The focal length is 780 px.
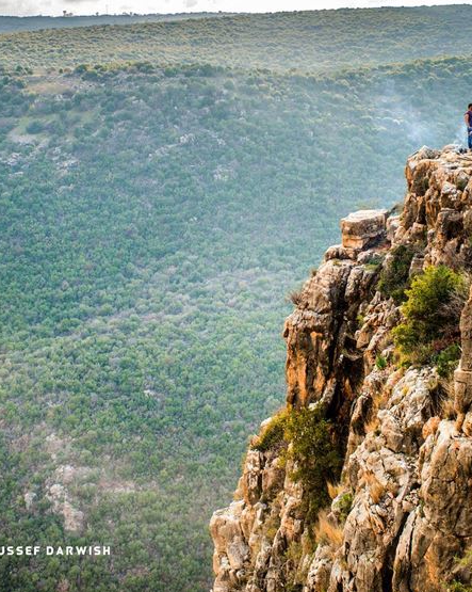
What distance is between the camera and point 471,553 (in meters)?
14.1

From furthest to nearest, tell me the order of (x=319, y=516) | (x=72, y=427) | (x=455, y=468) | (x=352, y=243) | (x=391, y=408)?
1. (x=72, y=427)
2. (x=352, y=243)
3. (x=319, y=516)
4. (x=391, y=408)
5. (x=455, y=468)

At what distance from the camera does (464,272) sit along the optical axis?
1914 cm

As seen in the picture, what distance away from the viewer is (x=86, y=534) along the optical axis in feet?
209

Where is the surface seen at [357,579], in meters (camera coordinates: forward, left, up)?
(16.43, -2.56, -5.98)

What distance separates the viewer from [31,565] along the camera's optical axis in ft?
199

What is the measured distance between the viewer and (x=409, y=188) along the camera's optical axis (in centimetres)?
2533

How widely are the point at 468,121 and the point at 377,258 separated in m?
6.81

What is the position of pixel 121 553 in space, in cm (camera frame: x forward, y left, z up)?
(6212, 904, -2037)

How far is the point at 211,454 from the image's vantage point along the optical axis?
73091 millimetres

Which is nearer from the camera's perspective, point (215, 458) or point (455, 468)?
point (455, 468)

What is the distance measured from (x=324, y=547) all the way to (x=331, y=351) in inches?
255

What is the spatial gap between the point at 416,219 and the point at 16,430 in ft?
196

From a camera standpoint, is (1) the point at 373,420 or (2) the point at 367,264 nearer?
(1) the point at 373,420

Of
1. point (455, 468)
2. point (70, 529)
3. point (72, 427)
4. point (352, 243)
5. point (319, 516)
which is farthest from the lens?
point (72, 427)

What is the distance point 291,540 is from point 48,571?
41.9m

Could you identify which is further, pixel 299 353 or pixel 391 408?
pixel 299 353

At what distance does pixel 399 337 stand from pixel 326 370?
5.58 meters

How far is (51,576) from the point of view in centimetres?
5960

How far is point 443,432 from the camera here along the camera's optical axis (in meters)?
15.3

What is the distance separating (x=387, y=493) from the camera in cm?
1662

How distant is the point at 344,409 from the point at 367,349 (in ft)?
8.91

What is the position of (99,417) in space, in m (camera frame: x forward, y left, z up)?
(77.68, 13.56, -12.08)
